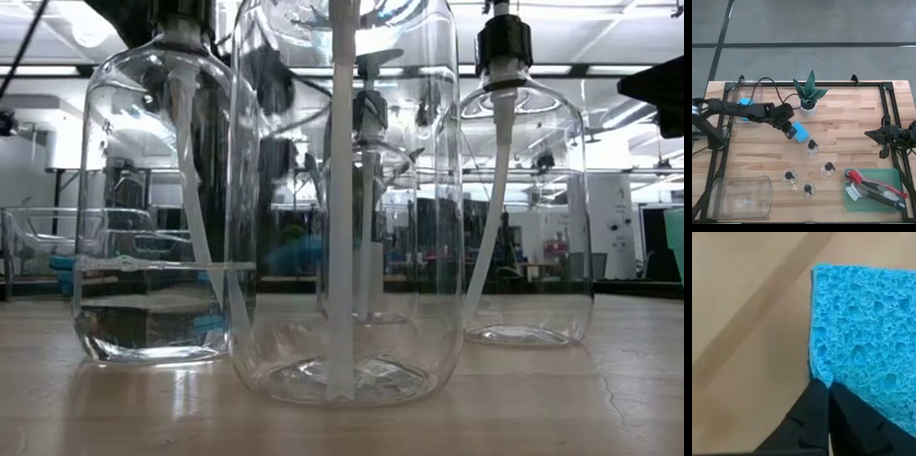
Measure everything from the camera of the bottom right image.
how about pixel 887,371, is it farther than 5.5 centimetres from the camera Yep.
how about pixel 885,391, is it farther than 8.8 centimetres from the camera Yep.
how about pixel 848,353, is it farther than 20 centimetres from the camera Nope.
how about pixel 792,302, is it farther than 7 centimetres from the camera Yep.
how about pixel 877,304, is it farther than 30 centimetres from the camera Nope.
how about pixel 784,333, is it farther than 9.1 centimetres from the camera Yep.
